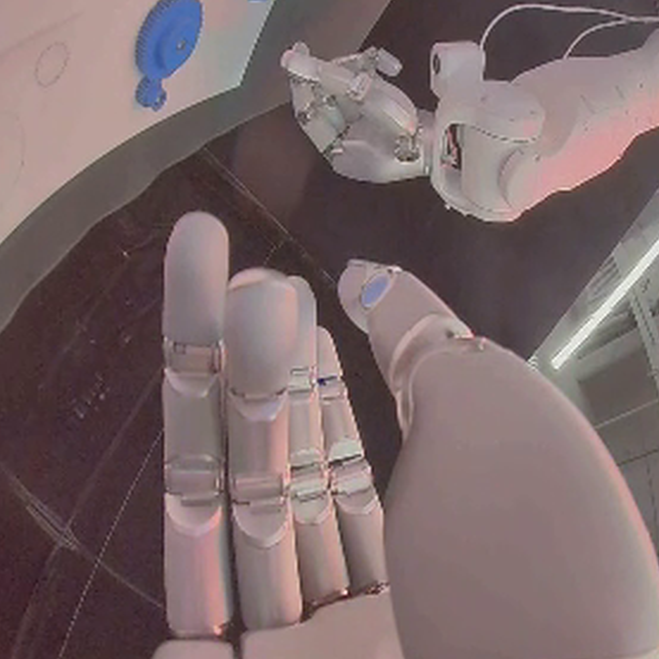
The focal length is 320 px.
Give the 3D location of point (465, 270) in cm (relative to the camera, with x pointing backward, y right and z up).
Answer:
(-92.7, 40.9, 15.7)

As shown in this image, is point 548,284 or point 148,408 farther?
point 548,284

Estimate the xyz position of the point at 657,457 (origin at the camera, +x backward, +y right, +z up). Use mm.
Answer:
(-1428, 2395, -675)

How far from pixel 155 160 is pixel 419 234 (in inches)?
29.03

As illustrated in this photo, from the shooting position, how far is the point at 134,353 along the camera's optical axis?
67.9 cm

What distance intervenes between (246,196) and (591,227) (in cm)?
105.1

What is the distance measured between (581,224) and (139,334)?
124.0cm

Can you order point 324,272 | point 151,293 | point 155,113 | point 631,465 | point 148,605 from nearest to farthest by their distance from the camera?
1. point 155,113
2. point 148,605
3. point 151,293
4. point 324,272
5. point 631,465

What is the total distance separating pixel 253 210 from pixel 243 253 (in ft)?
0.344

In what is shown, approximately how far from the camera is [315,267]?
998 millimetres

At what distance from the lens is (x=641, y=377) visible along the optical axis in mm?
1682

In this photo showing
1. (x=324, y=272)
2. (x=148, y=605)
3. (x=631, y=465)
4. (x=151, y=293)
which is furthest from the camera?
(x=631, y=465)

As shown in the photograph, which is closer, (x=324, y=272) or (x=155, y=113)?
(x=155, y=113)

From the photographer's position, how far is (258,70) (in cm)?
37.4

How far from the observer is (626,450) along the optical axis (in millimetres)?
1681

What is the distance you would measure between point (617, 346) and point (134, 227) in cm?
311.6

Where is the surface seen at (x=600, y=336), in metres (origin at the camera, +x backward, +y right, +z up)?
(-2.162, 2.368, 0.045)

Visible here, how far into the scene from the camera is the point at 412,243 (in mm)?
922

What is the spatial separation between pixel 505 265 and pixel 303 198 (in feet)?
2.059

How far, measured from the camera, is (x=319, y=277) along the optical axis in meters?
1.006

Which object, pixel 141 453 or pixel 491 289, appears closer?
pixel 141 453

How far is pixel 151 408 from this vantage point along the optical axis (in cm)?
66.9

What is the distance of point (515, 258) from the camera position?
0.877 metres
